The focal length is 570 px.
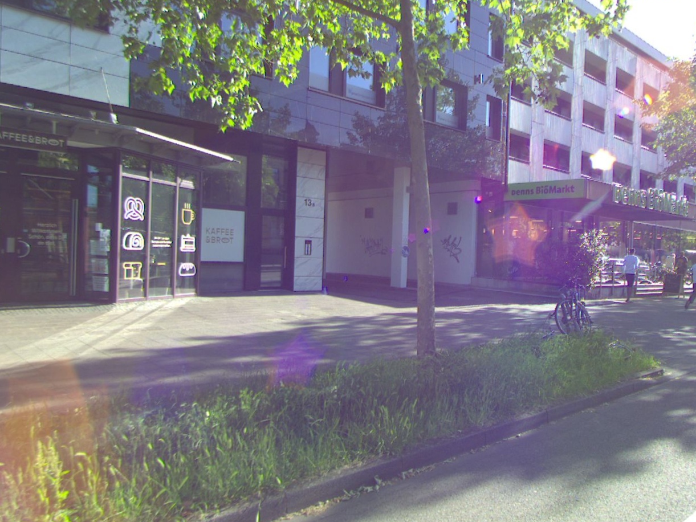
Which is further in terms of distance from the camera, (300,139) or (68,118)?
(300,139)

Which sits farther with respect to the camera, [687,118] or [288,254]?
[687,118]

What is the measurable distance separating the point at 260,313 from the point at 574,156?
24174 millimetres

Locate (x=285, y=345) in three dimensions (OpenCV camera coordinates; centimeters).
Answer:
(-91, 118, 828)

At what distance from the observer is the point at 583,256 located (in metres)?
19.2

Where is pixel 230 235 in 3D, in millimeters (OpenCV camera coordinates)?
(-3248, -689, 15785)

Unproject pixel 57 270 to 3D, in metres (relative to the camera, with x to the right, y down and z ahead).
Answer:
(-6.84, 0.23, 13.56)

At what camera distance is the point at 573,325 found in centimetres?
871

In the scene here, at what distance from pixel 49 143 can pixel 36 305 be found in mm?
2904

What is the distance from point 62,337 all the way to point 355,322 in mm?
4962

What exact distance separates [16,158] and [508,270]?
16.4 m

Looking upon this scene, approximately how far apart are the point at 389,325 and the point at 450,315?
7.76ft

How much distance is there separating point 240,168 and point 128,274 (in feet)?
18.1

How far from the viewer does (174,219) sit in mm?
13045

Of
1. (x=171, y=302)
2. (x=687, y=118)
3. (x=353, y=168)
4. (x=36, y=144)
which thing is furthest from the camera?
(x=353, y=168)

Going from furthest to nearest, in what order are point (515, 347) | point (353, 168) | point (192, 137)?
1. point (353, 168)
2. point (192, 137)
3. point (515, 347)

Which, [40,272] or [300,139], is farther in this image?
[300,139]

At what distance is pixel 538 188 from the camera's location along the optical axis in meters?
21.1

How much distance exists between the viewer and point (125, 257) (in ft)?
42.8

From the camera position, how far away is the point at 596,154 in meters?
34.2

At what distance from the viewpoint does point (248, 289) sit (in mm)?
15828

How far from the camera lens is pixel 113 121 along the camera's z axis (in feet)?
36.9

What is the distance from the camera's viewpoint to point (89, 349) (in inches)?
303
